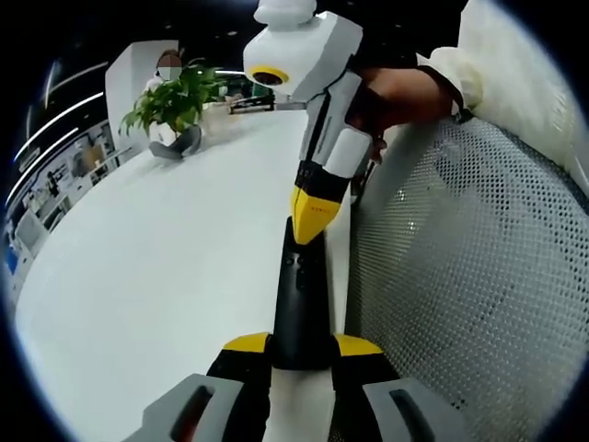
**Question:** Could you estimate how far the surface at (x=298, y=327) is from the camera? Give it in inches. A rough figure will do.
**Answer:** 5 in

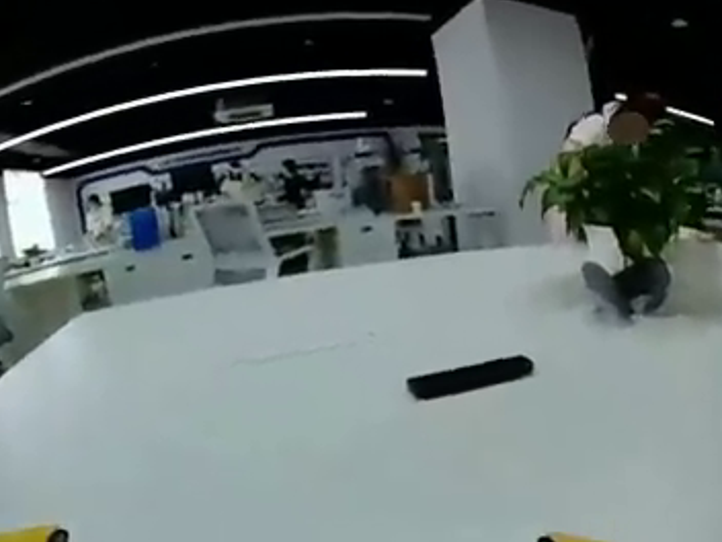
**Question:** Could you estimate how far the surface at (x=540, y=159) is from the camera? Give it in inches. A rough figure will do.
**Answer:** 111 in

